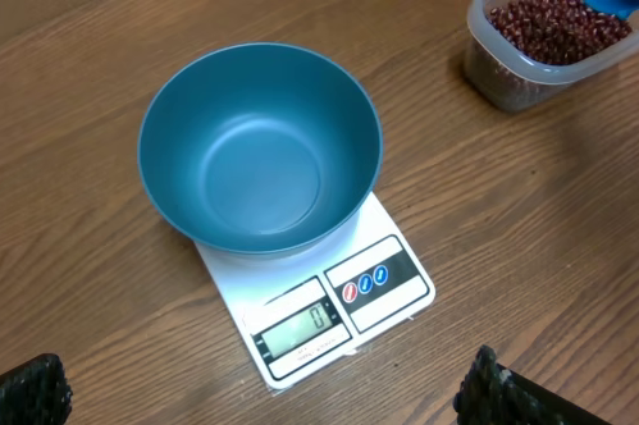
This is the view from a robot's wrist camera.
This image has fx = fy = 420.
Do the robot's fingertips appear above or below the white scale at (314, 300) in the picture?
below

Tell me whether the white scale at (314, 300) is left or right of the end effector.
right

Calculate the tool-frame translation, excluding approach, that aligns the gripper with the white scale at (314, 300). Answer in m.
0.034 m right, 0.119 m down

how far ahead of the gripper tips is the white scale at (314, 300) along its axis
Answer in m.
0.198 m

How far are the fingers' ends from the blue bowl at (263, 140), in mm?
282 mm

